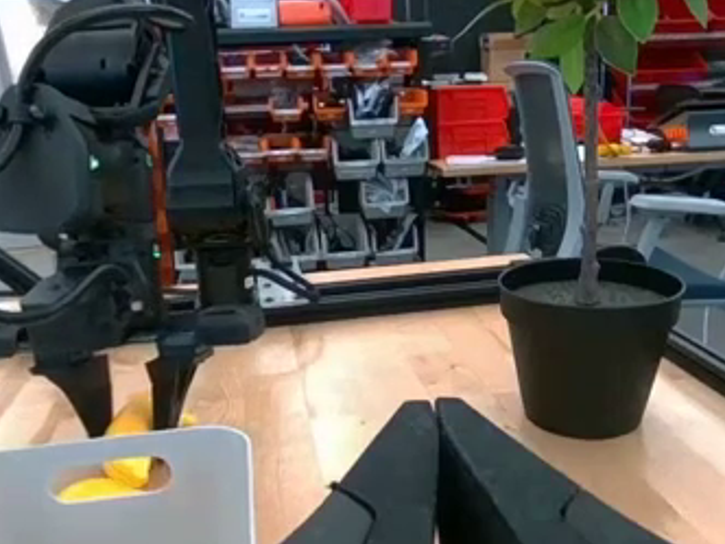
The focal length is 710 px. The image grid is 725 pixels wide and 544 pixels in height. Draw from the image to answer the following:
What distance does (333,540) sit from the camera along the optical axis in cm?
6.1

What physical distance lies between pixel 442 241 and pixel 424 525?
3.475 metres

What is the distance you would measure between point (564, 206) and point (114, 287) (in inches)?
63.12

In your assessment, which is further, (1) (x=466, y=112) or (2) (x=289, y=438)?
(1) (x=466, y=112)

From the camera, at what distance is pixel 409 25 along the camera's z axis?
7.335 feet

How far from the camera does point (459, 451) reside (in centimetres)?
8.3

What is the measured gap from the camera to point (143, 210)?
0.441 meters

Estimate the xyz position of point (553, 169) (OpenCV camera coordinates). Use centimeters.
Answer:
(50.9, -27.2, 189.2)

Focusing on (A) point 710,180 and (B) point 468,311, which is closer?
(B) point 468,311

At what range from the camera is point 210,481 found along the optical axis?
0.337 m

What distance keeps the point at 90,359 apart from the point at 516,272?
309 mm

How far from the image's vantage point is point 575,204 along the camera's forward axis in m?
1.816

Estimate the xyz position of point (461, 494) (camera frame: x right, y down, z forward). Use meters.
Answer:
(0.012, 0.026, 0.081)

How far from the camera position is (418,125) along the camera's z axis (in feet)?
7.328

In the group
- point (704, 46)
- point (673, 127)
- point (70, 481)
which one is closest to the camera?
point (70, 481)

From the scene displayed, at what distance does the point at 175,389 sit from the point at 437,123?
201.8 cm

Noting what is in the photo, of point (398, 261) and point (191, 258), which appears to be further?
point (398, 261)

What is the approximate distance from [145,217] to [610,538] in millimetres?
418

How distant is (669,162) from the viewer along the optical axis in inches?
91.53

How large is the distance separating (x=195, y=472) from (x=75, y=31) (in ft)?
0.922

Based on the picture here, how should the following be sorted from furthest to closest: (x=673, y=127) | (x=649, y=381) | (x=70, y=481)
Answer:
(x=673, y=127) > (x=649, y=381) > (x=70, y=481)

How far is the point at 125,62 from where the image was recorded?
16.85 inches

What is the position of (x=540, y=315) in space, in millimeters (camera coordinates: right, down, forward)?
(116, 29, 460)
